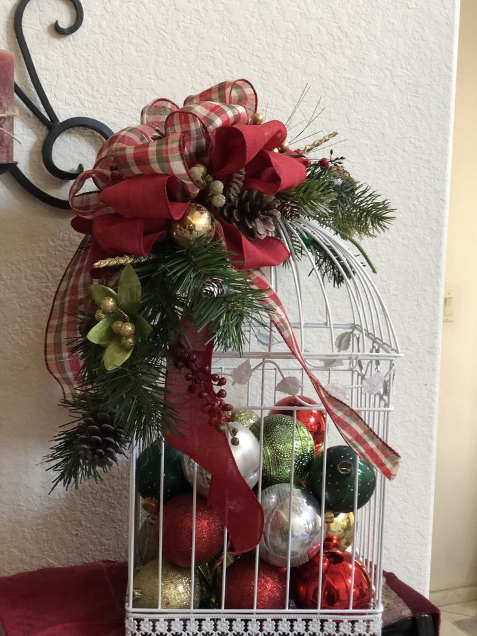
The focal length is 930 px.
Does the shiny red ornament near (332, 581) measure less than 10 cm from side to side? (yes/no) Yes.
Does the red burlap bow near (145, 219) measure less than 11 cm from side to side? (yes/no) No.
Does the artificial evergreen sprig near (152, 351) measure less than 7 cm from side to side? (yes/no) No.
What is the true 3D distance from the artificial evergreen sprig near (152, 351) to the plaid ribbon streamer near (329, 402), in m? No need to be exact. 0.17 m.
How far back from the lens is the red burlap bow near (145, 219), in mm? 807 mm.
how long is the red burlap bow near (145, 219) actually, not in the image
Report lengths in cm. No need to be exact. 40 cm.
